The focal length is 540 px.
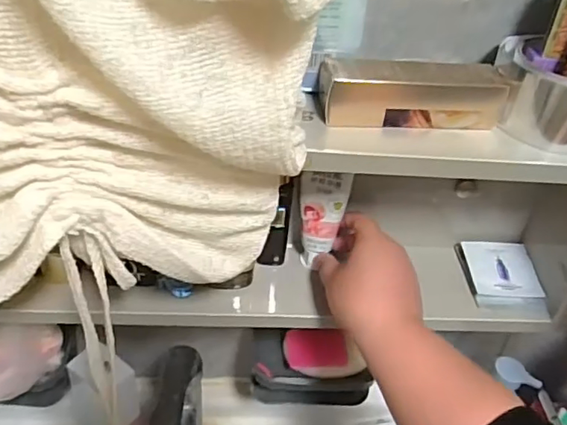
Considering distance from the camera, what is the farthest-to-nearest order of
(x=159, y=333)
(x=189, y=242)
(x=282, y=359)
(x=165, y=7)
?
(x=159, y=333) → (x=282, y=359) → (x=189, y=242) → (x=165, y=7)

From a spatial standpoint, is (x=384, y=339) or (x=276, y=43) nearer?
(x=276, y=43)

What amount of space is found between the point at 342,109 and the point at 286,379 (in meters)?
0.296

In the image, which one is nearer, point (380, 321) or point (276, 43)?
point (276, 43)

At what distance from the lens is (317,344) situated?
0.550 meters

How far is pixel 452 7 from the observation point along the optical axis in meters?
0.405

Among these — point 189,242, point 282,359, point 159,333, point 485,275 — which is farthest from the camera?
point 159,333

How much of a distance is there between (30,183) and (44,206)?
0.046ft

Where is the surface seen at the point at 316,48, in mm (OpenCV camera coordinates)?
(23, -115, 379)

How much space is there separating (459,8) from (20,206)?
332mm

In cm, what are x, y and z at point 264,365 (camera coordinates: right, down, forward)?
(-1.9, 15.4, 54.6)

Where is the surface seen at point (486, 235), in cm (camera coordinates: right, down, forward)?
(21.1, 2.5, 56.0)

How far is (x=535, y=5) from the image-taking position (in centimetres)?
40.2

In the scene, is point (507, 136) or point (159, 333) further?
point (159, 333)

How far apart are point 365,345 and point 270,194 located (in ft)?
0.422

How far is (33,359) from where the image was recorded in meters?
0.516

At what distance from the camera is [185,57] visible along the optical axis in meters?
0.249

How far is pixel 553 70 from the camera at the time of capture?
382 millimetres

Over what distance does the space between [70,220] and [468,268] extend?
35.6 centimetres

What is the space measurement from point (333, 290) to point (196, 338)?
0.280 m

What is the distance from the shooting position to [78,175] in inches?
11.65

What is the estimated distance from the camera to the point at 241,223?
346mm

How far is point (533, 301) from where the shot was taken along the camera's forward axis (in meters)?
0.484
